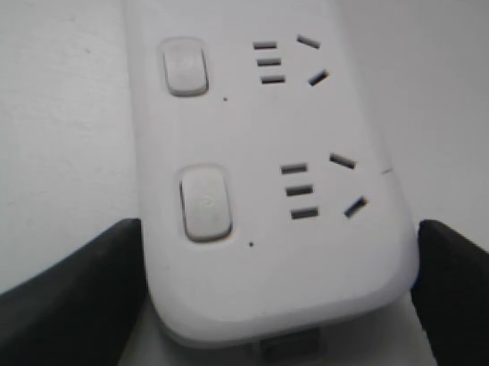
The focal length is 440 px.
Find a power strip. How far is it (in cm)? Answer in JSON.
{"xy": [271, 118], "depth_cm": 12.4}
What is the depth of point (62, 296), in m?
0.078
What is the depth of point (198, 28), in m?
0.135
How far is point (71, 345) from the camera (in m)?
0.080
